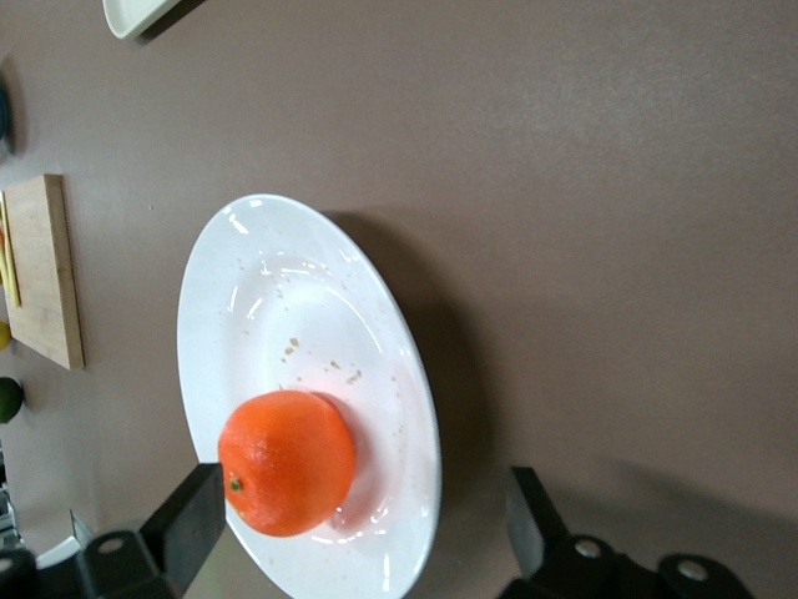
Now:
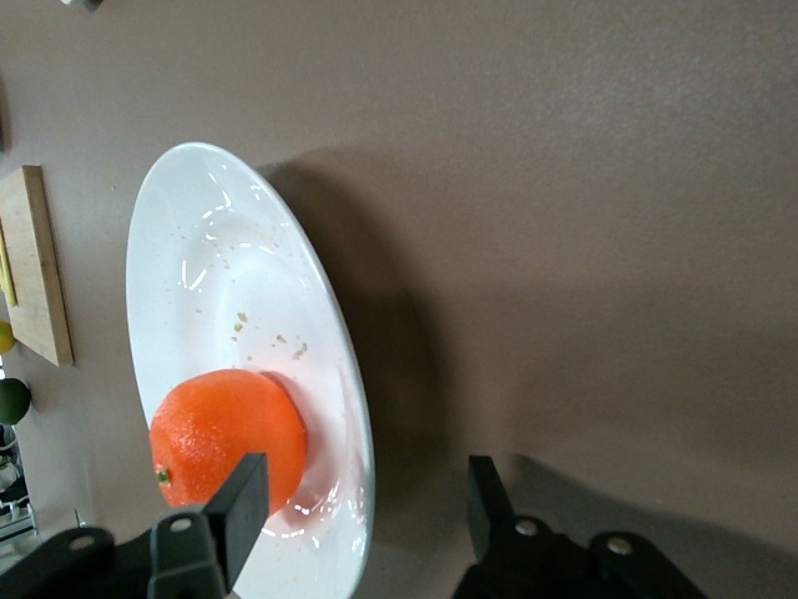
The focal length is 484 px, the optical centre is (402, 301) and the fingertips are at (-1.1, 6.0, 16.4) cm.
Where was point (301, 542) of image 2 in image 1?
[350, 545]
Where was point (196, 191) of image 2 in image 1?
[261, 231]
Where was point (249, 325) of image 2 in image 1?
[301, 349]
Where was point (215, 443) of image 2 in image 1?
[286, 458]
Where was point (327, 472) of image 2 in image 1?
[375, 484]
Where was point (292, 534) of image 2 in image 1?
[341, 539]
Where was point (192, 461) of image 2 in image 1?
[267, 473]
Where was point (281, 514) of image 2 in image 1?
[329, 521]
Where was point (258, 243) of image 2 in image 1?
[316, 278]
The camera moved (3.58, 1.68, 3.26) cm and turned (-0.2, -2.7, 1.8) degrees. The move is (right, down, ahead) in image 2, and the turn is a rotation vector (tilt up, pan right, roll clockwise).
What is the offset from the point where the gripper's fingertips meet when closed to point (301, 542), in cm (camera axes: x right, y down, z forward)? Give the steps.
Same point in image 1: (350, 545)
Lens distortion: small
Corrected for the turn = (350, 545) rotated by (0.2, 2.7, -1.8) degrees = (381, 543)
Parallax in x = 381 - 301 = 80 px
Pixels from centre = 381 - 402 = -21 px
Depth = (focal length * move right - pixels from centre * move ahead) / parallax = (484 * 3.58 - (-21) * 3.26) / 80 = (1732.72 - (-68.46)) / 80 = 1801.18 / 80 = 22.5 cm
Right of the camera = (x - centre x) * depth / focal length = (301 - 402) * 22.5 / 484 = -4.7 cm
Down from the camera = (y - centre y) * depth / focal length = (542 - 301) * 22.5 / 484 = 11.2 cm
From the fingertips = (right, down, depth) - fingertips = (-4.7, 11.2, 22.5) - (-1.1, 6.0, 16.4) = (-3.6, 5.2, 6.1) cm
Between the fingers? no
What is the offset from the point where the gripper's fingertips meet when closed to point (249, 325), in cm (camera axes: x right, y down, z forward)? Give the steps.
Same point in image 1: (301, 349)
Lens distortion: small
Corrected for the turn = (301, 349) rotated by (0.2, 2.7, -1.8) degrees = (326, 350)
Parallax in x = 326 - 249 = 77 px
Pixels from centre = 326 - 402 = -76 px
Depth = (focal length * move right - pixels from centre * move ahead) / parallax = (484 * 3.58 - (-76) * 3.26) / 77 = (1732.72 - (-247.76)) / 77 = 1980.48 / 77 = 25.7 cm
Right of the camera = (x - centre x) * depth / focal length = (249 - 402) * 25.7 / 484 = -8.1 cm
Down from the camera = (y - centre y) * depth / focal length = (325 - 301) * 25.7 / 484 = 1.3 cm
From the fingertips = (right, down, depth) - fingertips = (-8.1, 1.3, 25.7) - (-1.1, 6.0, 16.4) = (-7.0, -4.7, 9.3) cm
Between the fingers? no
